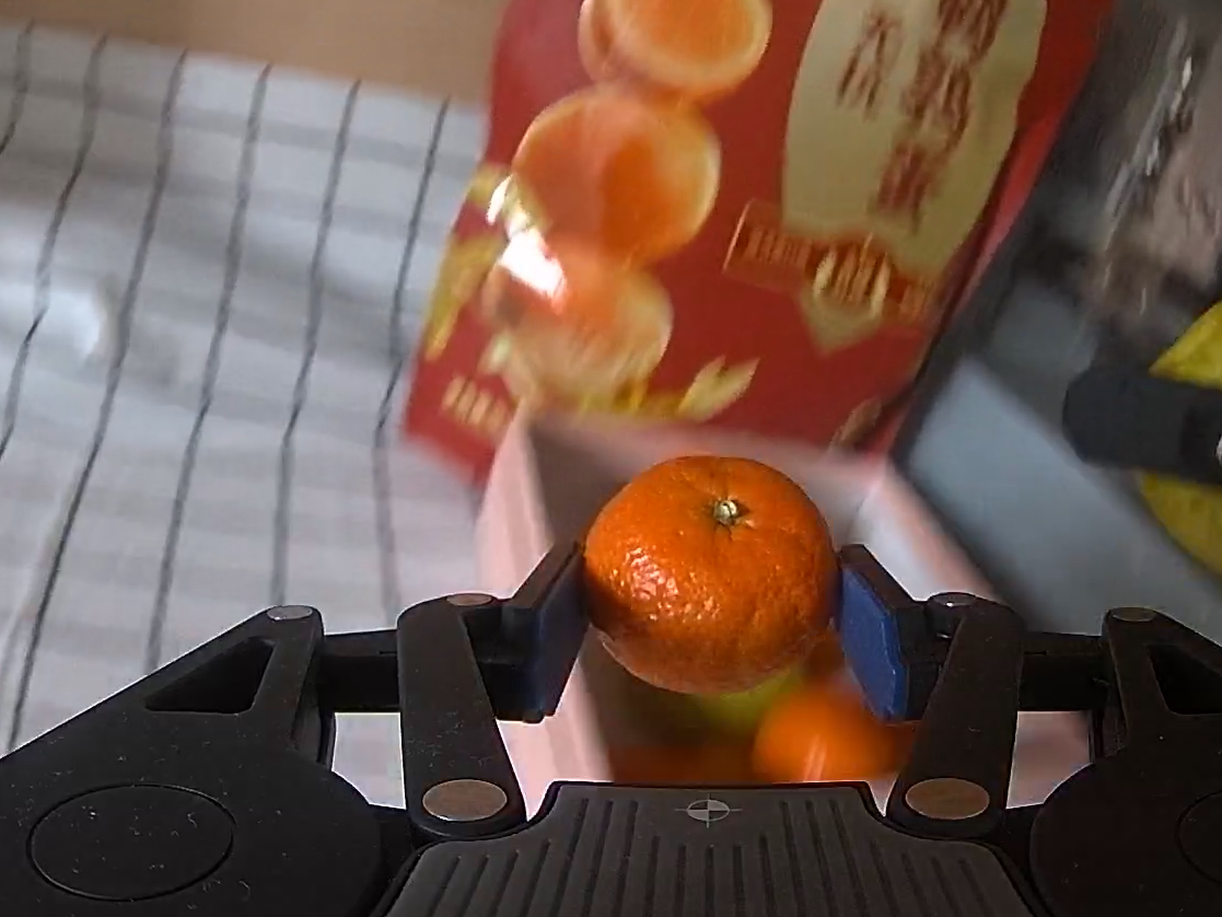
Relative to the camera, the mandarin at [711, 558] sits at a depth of 12.8 cm.
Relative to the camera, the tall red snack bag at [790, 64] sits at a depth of 32.8 cm.
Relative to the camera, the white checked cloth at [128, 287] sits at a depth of 30.5 cm.
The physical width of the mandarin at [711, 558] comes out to 4.2 cm.
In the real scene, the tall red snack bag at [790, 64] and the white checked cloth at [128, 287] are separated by 31.3 cm, point to point.
